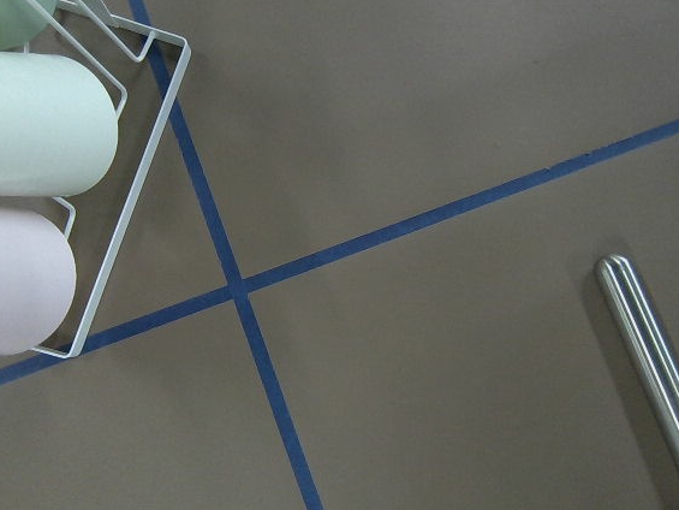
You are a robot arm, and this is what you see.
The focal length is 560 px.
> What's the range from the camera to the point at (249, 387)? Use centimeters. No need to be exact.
Maybe 37 cm.
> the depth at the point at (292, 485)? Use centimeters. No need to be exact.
Its depth is about 36 cm.
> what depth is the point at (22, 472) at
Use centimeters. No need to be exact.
Its depth is about 36 cm.
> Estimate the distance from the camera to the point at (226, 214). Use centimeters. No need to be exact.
I'd say 38 cm.
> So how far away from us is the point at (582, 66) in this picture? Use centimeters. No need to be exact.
Depth: 41 cm.
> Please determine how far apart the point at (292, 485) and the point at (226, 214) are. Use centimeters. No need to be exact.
Straight line: 18 cm.
